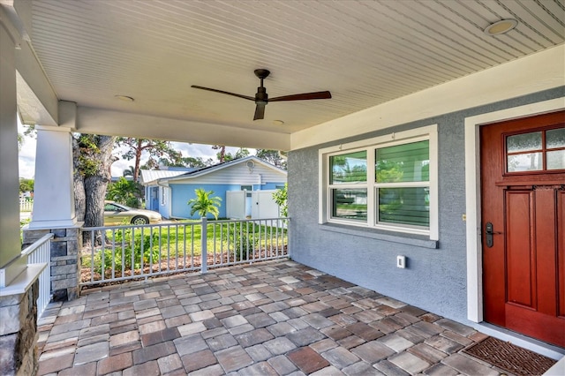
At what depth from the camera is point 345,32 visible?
219 cm

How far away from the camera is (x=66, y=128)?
3773 mm

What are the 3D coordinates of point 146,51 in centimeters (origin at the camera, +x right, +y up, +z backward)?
(-116, 116, -246)

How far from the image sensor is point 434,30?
85.5 inches

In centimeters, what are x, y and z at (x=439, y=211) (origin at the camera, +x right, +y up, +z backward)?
(176, -26, -327)

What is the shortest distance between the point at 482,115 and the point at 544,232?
3.95ft

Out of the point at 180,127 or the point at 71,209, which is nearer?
the point at 71,209

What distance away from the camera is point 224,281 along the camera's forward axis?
4.57m

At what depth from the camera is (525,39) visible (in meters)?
2.29

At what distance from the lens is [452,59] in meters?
2.65

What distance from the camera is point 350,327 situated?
9.87 ft

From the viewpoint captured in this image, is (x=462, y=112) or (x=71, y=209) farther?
(x=71, y=209)

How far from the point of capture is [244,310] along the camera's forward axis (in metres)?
3.45

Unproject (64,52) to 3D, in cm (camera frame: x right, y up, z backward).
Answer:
(-185, 115, -247)

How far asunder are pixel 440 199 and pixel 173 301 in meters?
3.47

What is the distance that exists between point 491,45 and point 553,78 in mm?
594

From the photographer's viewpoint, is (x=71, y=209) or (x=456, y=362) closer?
(x=456, y=362)

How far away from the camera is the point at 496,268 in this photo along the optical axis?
2.87 m

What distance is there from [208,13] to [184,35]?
0.37m

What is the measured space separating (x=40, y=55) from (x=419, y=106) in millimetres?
3857

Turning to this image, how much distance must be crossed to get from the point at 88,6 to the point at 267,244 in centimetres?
608

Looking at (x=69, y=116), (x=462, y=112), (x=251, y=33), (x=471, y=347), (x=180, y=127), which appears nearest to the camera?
(x=251, y=33)

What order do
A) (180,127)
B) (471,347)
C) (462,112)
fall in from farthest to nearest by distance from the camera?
(180,127) > (462,112) > (471,347)
